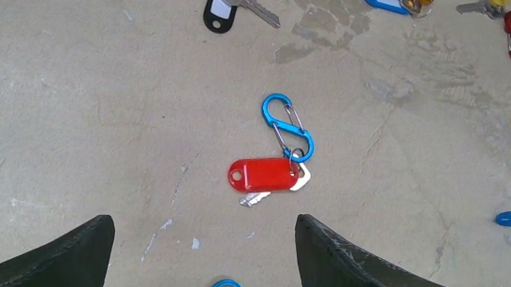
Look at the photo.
(1) In top-left-origin pixel coordinates, is the y of the black key @ (221, 2) minus the y of the blue clip @ (287, 126) positive or negative?
Solution: negative
(2) If the arm jogs its gripper a bit to the left in the camera image, does that move it away from or toward the blue clip @ (287, 126)?
Solution: away from
